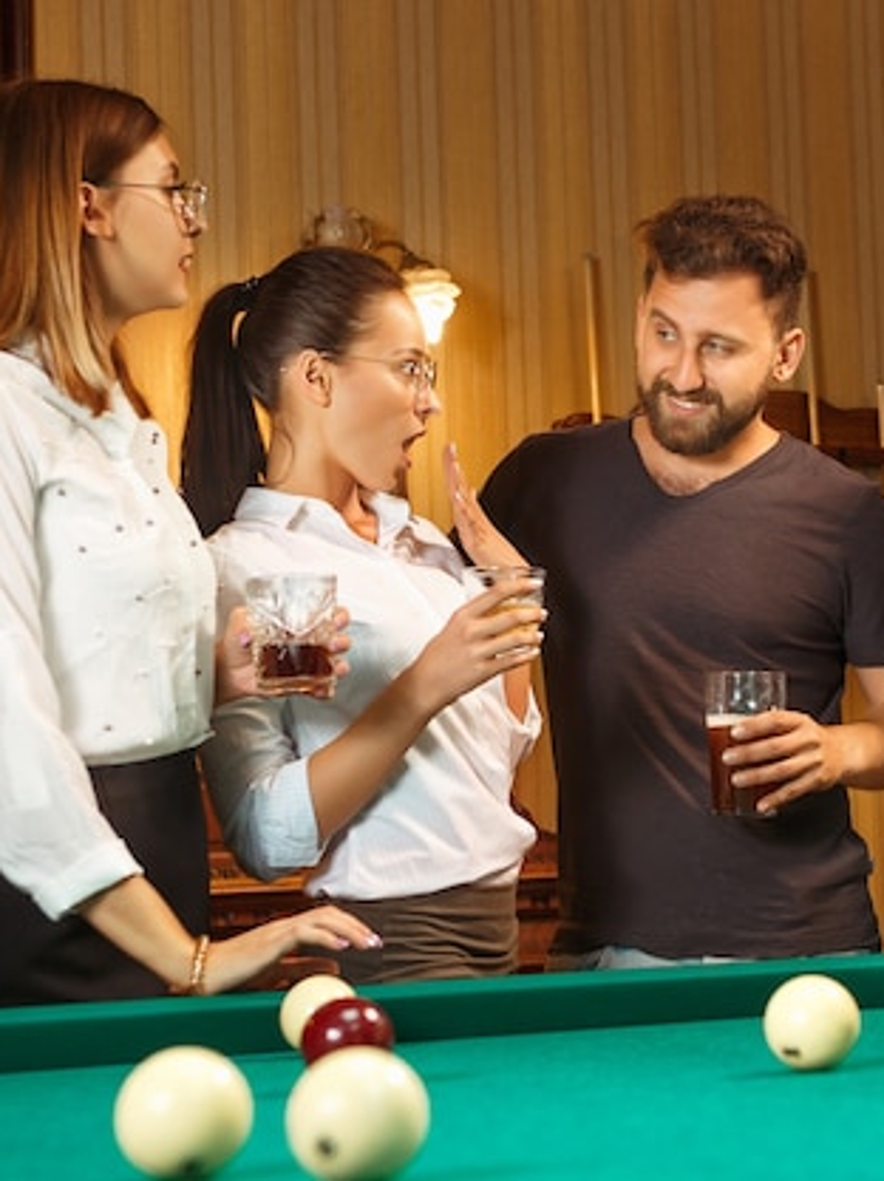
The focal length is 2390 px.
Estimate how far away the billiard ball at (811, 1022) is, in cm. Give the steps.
Edge pixels: (761, 1022), (861, 1022)
Real span ≈ 7.8 cm
Span in the image = 861 - 761 = 100 px
Distance from the camera = focal length * real span / span in the image = 2390 * 7.8 / 100 = 186.4 cm
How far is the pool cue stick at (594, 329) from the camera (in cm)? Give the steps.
Edge pixels: (590, 255), (596, 423)
Real span ≈ 39.7 cm
Span in the image = sqrt((596 - 590)^2 + (423 - 255)^2) = 168 px
Distance from the camera = focal length * real span / span in the image = 2390 * 39.7 / 168 = 564.8 cm
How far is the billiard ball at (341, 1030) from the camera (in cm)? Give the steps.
Edge pixels: (299, 1043), (393, 1027)
Real span ≈ 7.4 cm
Span in the image = sqrt((393 - 299)^2 + (1043 - 1027)^2) = 95 px
Distance from the camera = focal length * real span / span in the image = 2390 * 7.4 / 95 = 186.2 cm
